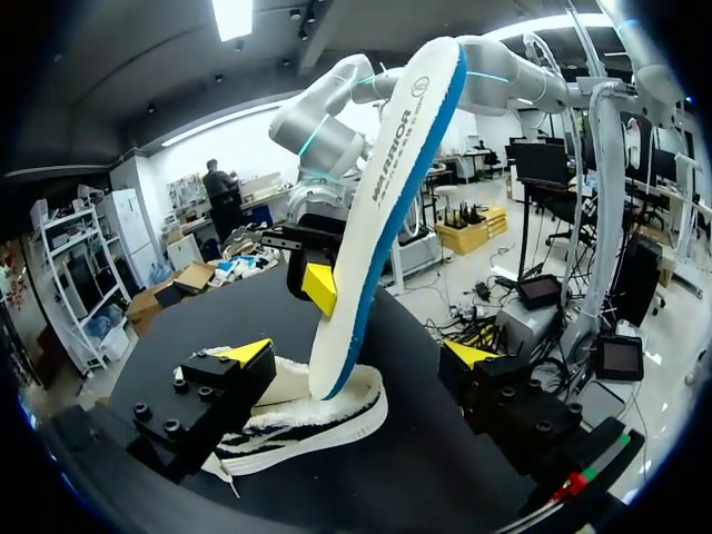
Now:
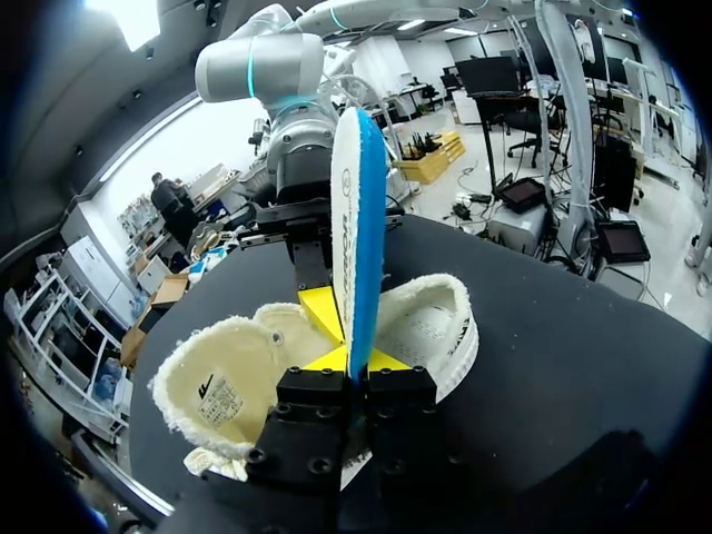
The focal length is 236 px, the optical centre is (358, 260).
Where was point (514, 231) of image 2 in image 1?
[518, 326]
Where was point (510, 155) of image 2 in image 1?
[548, 243]
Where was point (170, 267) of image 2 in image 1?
[201, 250]
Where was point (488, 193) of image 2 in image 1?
[514, 278]
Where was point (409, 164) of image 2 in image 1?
[449, 230]
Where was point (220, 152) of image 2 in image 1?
[280, 163]
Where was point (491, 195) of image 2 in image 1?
[515, 281]
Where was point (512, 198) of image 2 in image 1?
[527, 293]
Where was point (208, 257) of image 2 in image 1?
[238, 261]
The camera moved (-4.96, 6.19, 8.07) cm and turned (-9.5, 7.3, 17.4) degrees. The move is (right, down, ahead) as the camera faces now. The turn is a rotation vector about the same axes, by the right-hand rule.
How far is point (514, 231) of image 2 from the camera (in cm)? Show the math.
In image 1: (518, 326)
Lens distortion: too large to triangulate
Estimated depth ~ 81.2 cm
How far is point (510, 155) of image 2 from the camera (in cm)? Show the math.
In image 1: (548, 243)
Lens distortion: too large to triangulate
Estimated depth ~ 192.3 cm
